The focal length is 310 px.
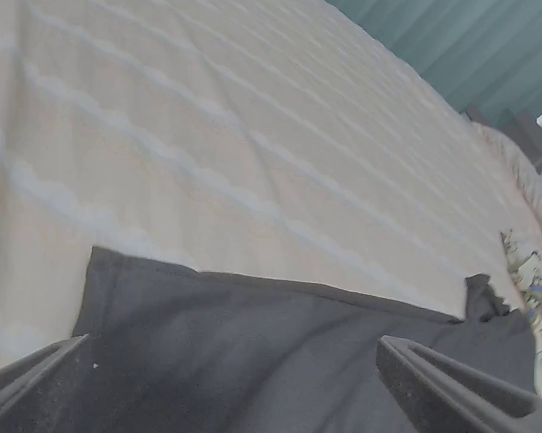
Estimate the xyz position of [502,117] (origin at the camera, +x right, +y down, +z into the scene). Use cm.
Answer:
(137.8, -55.1, 156.6)

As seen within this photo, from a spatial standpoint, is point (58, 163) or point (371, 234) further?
point (371, 234)

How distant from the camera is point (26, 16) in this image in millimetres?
193

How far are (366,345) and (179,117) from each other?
0.232 metres

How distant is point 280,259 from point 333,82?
0.375 meters

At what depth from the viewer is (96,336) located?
128 millimetres

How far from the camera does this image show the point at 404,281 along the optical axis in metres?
0.308

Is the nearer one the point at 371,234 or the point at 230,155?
the point at 230,155

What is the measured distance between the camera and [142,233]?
0.574 ft

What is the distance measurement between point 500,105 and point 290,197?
6.203 ft

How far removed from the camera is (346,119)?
1.404ft

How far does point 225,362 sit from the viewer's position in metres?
0.158

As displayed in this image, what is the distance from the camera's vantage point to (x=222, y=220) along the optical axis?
215 millimetres

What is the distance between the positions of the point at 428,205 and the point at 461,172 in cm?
32.5

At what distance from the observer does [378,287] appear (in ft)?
0.913

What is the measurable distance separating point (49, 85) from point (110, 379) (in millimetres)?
202

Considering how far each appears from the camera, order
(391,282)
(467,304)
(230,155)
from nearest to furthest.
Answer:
(230,155)
(391,282)
(467,304)

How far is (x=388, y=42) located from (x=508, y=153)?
746mm

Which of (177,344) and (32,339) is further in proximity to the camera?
(177,344)

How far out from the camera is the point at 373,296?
10.17 inches

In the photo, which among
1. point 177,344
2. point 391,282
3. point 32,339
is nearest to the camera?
point 32,339

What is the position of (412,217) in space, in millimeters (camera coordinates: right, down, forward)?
(183, 2, 390)

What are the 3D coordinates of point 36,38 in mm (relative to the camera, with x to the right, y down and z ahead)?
(-195, -150, 192)
